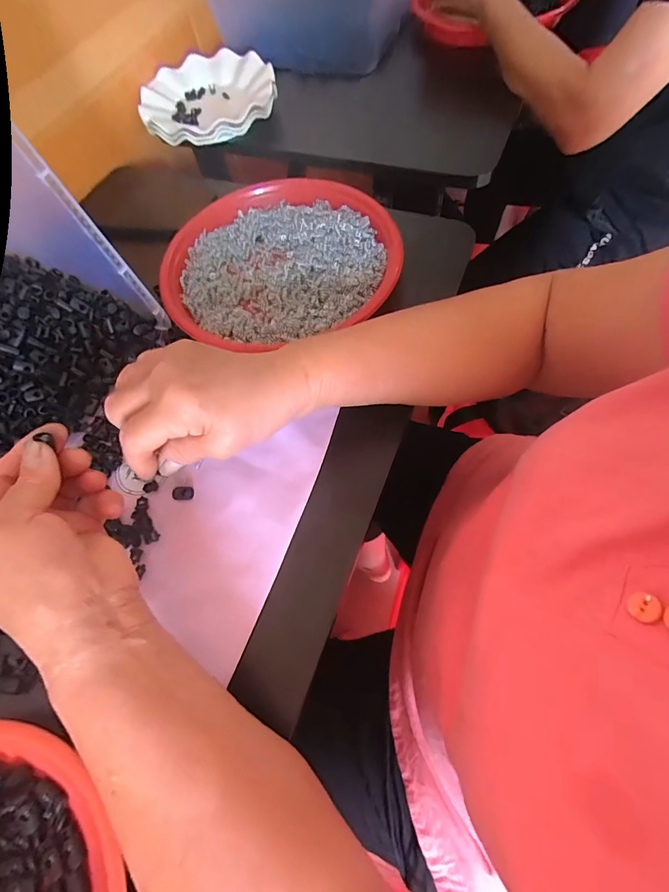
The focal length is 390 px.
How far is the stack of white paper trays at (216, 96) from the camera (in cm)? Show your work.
Edges: (138, 110), (276, 86)
Actual span: about 18.4 cm
Span in pixels = sqrt((276 - 138)^2 + (110 - 86)^2) = 140 px
Depth = focal length * actual span / span in pixels = 390 * 18.4 / 140 = 51.3 cm
